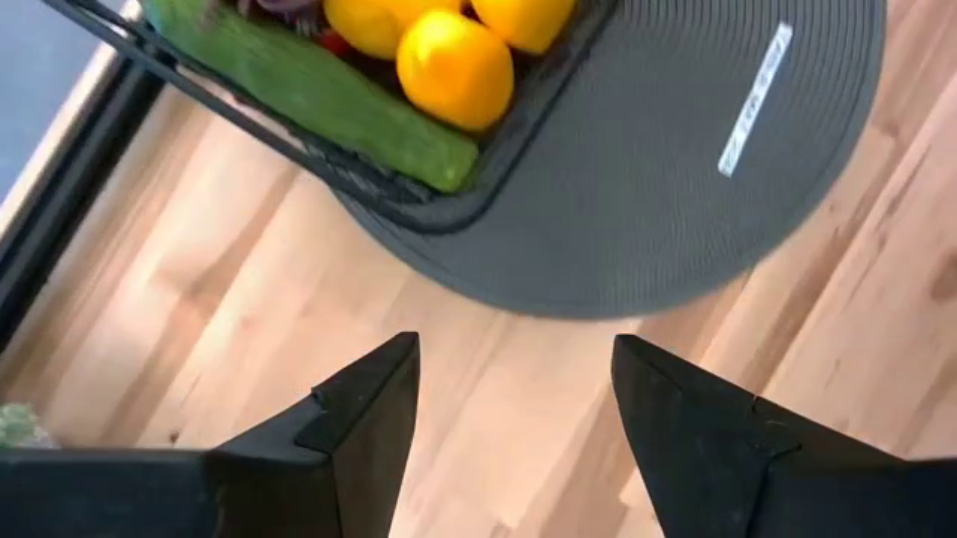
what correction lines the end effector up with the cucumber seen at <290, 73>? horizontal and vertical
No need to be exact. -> Aligning the claw with the cucumber seen at <290, 73> in the gripper frame takes 10 centimeters left and 7 centimeters up.
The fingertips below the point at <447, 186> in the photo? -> Yes.
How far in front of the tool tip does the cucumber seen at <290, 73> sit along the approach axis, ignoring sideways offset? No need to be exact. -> Ignoring sideways offset, the cucumber seen at <290, 73> is ahead of the fingertips along the gripper's axis by 14 centimeters.
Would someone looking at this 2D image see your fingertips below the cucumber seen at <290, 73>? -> Yes.
